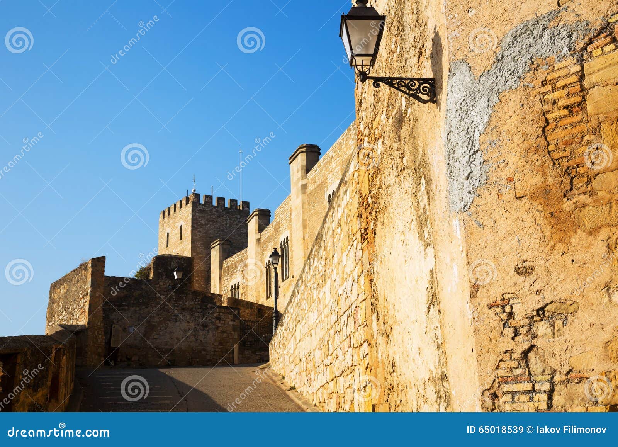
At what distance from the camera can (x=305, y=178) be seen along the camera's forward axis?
2302 centimetres

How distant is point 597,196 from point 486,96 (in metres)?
0.83

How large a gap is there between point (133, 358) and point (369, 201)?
1322cm

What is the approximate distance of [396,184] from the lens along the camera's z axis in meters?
4.83

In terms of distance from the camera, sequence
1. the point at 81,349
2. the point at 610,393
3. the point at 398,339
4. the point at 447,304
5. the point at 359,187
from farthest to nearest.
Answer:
the point at 81,349 → the point at 359,187 → the point at 398,339 → the point at 447,304 → the point at 610,393

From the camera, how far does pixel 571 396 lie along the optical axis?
302 cm

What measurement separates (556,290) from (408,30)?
239cm

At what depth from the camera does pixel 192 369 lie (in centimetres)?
1368

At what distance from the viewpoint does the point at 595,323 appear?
3.05 meters

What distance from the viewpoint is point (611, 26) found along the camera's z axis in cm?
333

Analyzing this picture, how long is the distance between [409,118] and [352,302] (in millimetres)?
2411

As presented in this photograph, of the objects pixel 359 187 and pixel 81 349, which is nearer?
pixel 359 187

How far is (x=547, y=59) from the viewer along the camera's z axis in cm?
346

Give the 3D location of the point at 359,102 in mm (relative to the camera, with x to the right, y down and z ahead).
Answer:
(540, -1281, 6605)

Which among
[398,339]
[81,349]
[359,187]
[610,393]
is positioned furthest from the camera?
[81,349]

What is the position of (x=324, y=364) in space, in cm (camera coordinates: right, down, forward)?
(19, 176, 774)

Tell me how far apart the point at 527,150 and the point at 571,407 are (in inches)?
52.9

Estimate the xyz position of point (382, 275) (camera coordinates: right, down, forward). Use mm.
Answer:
(621, 437, 5246)

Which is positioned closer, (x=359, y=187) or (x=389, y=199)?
(x=389, y=199)

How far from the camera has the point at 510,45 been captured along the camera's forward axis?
3574 mm

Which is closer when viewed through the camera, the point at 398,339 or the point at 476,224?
the point at 476,224

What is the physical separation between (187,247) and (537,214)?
41275 millimetres

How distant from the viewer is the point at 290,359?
425 inches
